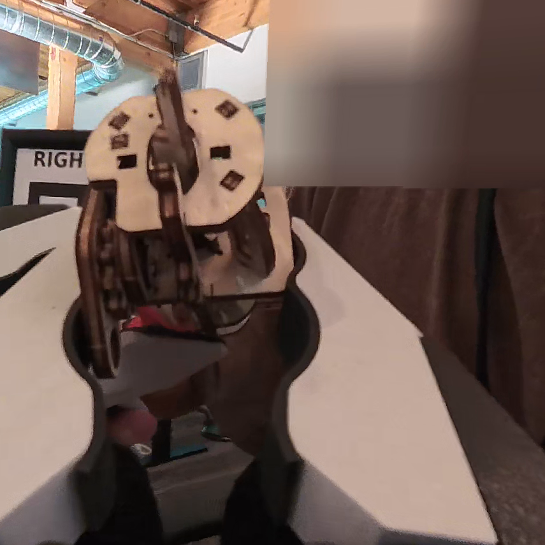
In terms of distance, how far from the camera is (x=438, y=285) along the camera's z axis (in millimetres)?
344

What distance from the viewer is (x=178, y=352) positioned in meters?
0.145

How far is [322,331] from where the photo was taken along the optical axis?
0.320ft

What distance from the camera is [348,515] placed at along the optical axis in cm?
6.7

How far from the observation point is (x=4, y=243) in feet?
0.616
